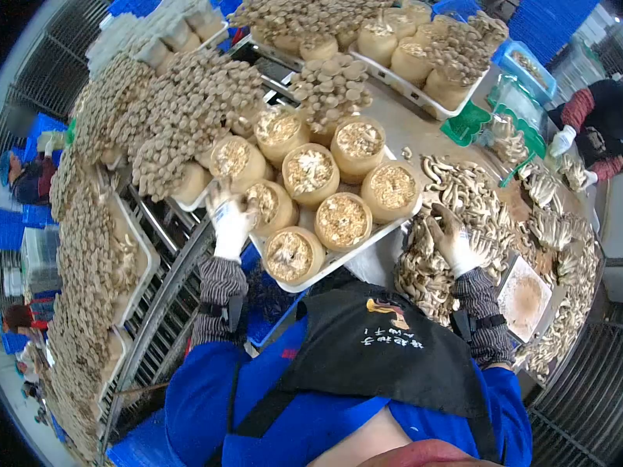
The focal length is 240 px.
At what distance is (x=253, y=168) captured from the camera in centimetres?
56.1

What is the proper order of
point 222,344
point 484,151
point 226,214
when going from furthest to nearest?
point 484,151 → point 226,214 → point 222,344

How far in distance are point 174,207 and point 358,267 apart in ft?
2.311

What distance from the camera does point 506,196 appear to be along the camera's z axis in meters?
0.604

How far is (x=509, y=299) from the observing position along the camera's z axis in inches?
19.80

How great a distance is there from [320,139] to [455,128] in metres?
0.482

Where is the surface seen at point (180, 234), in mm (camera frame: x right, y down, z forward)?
(-864, 5, 1400)

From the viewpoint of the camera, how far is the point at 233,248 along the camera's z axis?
455mm

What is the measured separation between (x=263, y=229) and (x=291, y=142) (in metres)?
0.218

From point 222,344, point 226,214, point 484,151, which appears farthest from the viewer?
point 484,151

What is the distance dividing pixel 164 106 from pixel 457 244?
857 mm

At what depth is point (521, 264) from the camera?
50.7 cm

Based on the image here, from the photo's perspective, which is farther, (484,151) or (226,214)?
(484,151)

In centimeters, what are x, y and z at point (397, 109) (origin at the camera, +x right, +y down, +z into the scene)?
(29.4, -43.0, 70.7)

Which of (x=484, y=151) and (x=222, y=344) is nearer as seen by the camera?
(x=222, y=344)

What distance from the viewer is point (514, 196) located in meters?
0.611

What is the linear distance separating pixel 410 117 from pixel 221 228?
0.688 m

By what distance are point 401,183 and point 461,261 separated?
0.729ft

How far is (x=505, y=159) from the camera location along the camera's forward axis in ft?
1.961

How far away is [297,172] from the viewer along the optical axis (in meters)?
0.540

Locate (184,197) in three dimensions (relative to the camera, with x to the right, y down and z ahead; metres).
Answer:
(-0.388, -0.107, 0.647)

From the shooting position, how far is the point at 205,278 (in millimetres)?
417

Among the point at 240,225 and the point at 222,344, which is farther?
the point at 240,225
